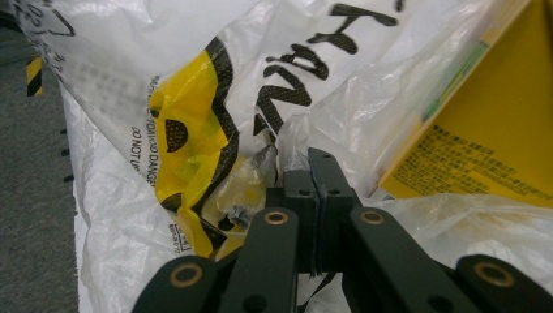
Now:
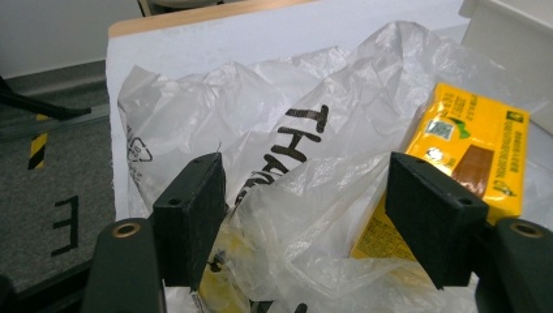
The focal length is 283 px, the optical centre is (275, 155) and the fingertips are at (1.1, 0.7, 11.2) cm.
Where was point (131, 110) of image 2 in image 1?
out of view
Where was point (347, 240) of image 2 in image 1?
[374, 167]
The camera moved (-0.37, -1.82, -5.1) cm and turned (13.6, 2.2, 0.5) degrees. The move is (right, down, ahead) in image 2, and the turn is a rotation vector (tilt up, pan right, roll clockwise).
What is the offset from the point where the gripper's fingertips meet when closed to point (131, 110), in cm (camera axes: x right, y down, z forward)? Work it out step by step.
Match in image 1: out of view, so can't triangulate
Depth by eye ~ 17.9 cm
Right of the camera = (x - centre x) * depth / focal length = (131 - 275) * 17.9 / 283 = -9.1 cm
Down from the camera = (y - centre y) * depth / focal length = (110 - 155) * 17.9 / 283 = -2.8 cm
Offset = (right, down, depth) - fingertips = (-9.1, -2.8, 17.9) - (1.1, 0.7, 11.2) = (-10.2, -3.5, 6.7) cm
Between the fingers? no
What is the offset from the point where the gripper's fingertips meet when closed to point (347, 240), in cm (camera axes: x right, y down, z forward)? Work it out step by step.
Match in image 1: (374, 167)
Lens distortion: small
With the camera's turn undone = (374, 167) rotated by (-13.6, -2.2, -0.5) degrees = (366, 235)
Disparity in x = 366 - 347 = 19 px
Pixels from centre = 366 - 275 = 91 px
Depth = (focal length * move right - pixels from centre * move ahead) / disparity = (283 * (-0.37) - 91 * (-5.1)) / 19 = (-104.71 - (-464.1)) / 19 = 359.39 / 19 = 18.9 cm
Right of the camera = (x - centre x) * depth / focal length = (347 - 275) * 18.9 / 283 = 4.8 cm
Down from the camera = (y - centre y) * depth / focal length = (240 - 155) * 18.9 / 283 = 5.7 cm
Offset = (right, down, depth) - fingertips = (4.8, 5.7, 18.9) - (1.1, 0.7, 11.2) = (3.7, 5.0, 7.7) cm
Between the fingers? no
